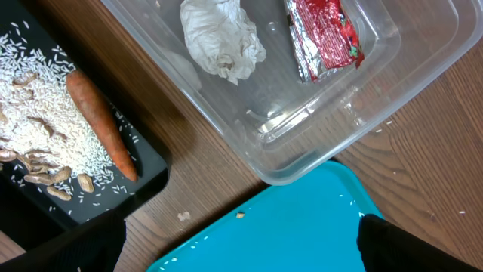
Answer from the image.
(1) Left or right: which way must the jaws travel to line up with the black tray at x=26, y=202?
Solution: I'd say left.
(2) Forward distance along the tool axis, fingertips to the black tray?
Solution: 5.8 in from the fingertips.
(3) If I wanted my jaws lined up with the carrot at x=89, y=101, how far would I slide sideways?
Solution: Estimate: 5.8 in left.
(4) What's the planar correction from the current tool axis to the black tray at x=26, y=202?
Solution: It's 9.9 in left and 4.7 in down in the gripper's frame.
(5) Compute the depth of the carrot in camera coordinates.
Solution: Estimated at 9.2 in.
